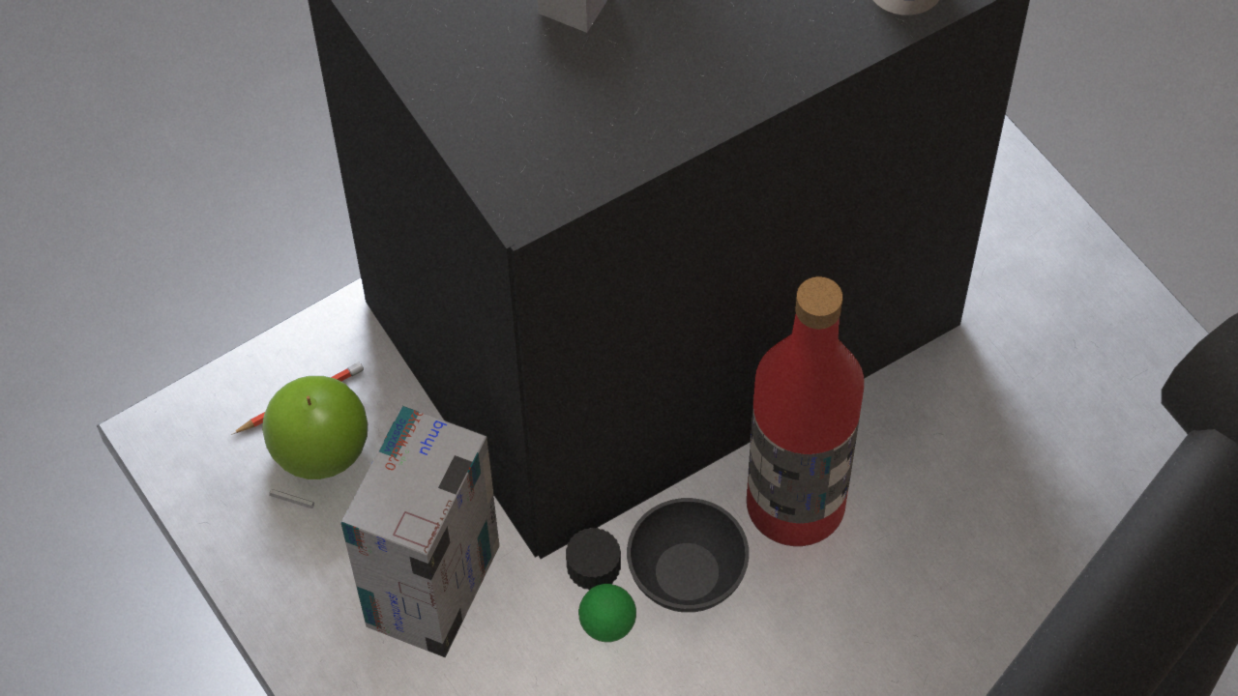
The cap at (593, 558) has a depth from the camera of 1.84 m.
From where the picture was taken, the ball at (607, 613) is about 1.80 m away.
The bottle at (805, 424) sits 1.71 m from the camera.
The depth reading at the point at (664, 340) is 1.70 m.
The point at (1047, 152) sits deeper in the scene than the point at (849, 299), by 1.06 m.
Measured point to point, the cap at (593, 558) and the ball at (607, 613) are 0.06 m apart.
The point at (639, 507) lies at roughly 1.89 m from the camera.
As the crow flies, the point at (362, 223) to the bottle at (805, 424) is 0.38 m.
